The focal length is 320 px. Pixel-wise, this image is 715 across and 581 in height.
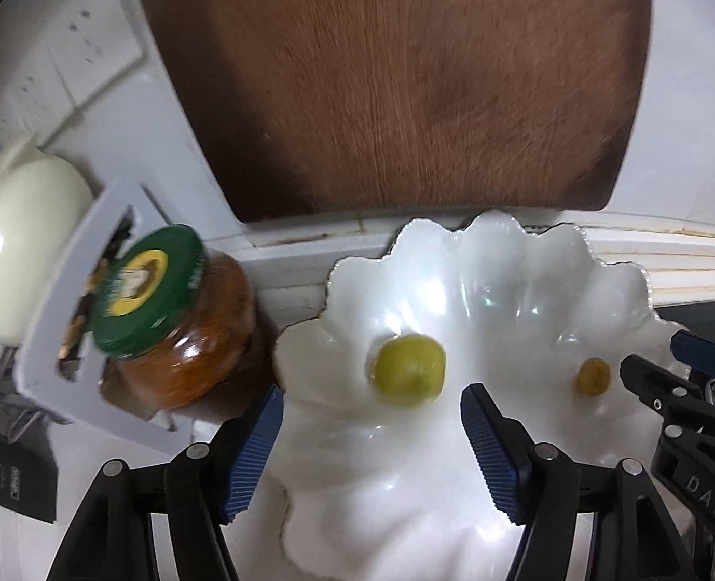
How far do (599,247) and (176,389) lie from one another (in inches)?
13.17

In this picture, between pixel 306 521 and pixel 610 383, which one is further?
pixel 610 383

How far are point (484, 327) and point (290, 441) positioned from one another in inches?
6.37

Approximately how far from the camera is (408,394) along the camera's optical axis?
0.620 feet

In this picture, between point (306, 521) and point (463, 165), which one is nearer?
point (306, 521)

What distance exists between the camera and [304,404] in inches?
7.19

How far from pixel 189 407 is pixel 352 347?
11.2 cm

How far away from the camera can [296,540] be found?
0.396 feet

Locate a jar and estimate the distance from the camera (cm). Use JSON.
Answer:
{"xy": [194, 337], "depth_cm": 14.1}

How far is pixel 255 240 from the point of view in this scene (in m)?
0.281

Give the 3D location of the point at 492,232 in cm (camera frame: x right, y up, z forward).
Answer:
(10.0, 4.4, 22.0)

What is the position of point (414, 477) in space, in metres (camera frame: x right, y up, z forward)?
(0.036, -0.121, 0.179)

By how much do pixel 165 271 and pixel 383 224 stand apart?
0.560 feet

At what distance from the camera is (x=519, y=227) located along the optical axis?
21.5 centimetres

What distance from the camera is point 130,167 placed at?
0.206 meters

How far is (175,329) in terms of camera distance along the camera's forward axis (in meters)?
0.129

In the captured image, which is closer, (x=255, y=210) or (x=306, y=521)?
(x=306, y=521)

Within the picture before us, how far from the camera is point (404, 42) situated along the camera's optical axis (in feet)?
0.378
